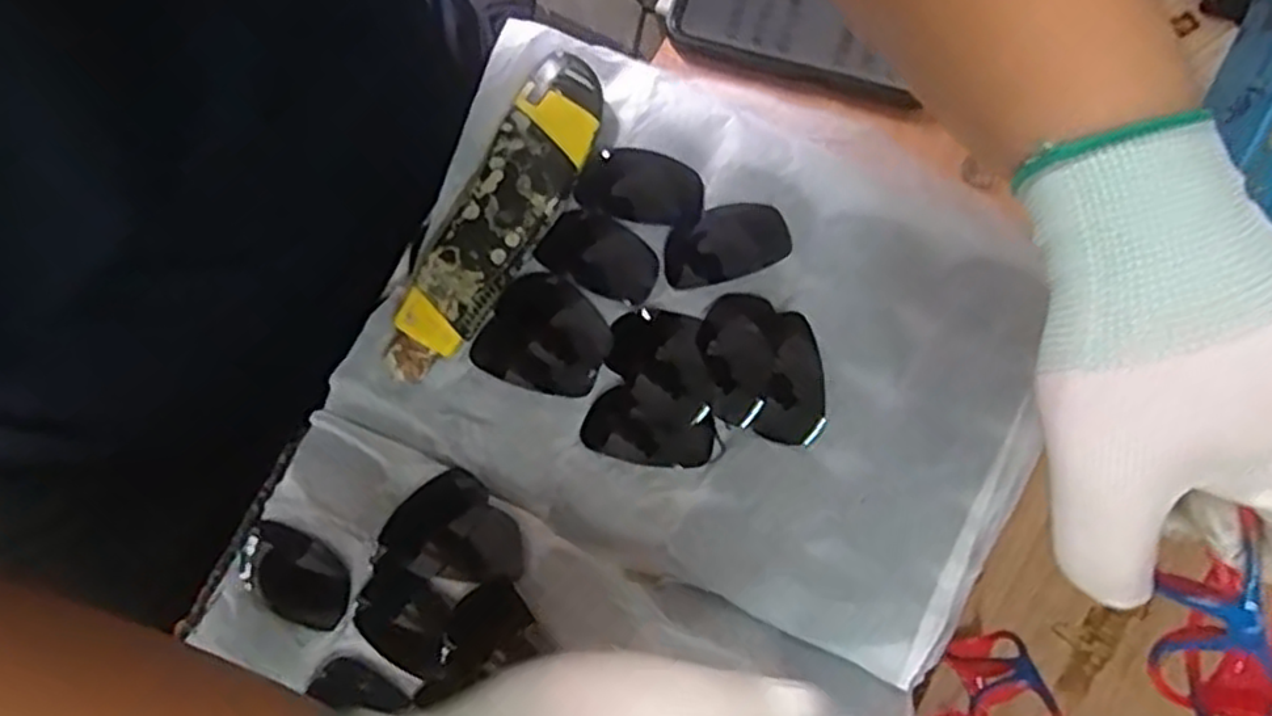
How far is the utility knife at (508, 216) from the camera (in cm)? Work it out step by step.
Edge pixels: (589, 65), (401, 379)
Real size parallel to the image plane ~ 16.1 cm
Size in pixels = sqrt((589 - 401)**2 + (379 - 65)**2) = 366 px
Focal length ~ 860 px
Depth = focal length * real size / size in pixels = 860 * 16.1 / 366 = 37.8 cm
